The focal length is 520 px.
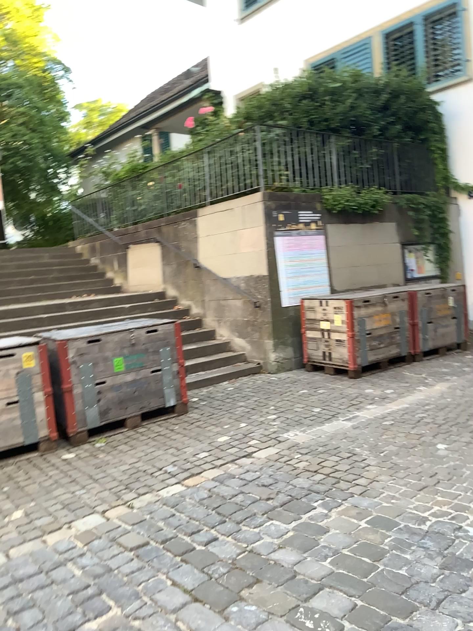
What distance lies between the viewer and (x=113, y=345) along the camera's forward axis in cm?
488

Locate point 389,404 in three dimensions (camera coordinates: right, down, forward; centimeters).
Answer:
(143, 89, 488)

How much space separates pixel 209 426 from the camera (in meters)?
4.82

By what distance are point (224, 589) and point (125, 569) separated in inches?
22.2

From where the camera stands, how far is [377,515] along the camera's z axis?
9.06ft

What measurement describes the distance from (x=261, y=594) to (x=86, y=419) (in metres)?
2.93

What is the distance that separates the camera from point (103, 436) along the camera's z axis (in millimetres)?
4797

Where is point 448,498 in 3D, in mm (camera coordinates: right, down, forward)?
(1155, 1026, 2844)

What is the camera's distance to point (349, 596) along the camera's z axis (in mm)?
2105

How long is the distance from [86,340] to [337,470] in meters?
2.54

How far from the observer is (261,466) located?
3730 mm

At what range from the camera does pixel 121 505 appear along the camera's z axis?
131 inches

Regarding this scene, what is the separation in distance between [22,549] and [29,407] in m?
1.67

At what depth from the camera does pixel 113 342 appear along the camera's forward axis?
4.88 meters

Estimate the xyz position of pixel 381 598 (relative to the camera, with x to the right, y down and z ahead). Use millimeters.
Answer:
(577, 1144, 2066)

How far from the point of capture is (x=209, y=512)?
306cm

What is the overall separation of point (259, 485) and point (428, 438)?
1366 mm
